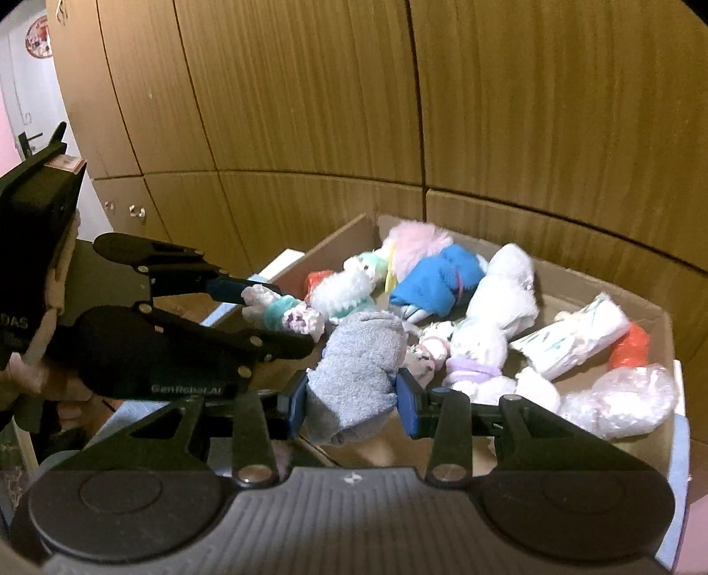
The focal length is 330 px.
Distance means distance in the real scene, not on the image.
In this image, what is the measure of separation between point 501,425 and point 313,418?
0.066m

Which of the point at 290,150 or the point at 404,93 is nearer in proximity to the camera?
the point at 404,93

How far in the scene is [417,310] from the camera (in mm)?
221

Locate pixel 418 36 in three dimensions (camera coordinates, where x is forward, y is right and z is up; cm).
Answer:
(17.0, 4.6, 18.0)

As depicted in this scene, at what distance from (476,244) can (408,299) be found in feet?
0.268

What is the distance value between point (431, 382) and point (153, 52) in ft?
1.703

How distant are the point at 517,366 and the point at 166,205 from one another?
0.616 metres

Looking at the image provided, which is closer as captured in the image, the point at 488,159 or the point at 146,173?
the point at 488,159

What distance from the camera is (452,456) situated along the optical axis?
62 millimetres

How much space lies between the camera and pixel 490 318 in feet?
0.630

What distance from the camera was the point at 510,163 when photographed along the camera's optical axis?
0.200 metres

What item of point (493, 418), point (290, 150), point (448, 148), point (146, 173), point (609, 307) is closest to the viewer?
point (493, 418)

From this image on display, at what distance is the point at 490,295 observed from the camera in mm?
200

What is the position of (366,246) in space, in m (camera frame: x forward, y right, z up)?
(0.304, 0.013, 0.050)

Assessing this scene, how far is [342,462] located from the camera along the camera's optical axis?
0.169 meters

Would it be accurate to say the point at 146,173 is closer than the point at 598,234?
No

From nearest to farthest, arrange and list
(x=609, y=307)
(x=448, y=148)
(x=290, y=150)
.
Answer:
(x=609, y=307)
(x=448, y=148)
(x=290, y=150)

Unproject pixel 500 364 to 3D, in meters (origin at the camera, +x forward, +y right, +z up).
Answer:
(0.175, 0.086, -0.037)

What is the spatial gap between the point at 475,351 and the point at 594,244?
13.4cm

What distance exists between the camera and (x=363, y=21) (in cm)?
17.9

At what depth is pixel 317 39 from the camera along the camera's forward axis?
8.11 inches

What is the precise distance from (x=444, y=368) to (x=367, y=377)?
8.7 cm

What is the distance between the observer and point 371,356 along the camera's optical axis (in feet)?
0.408
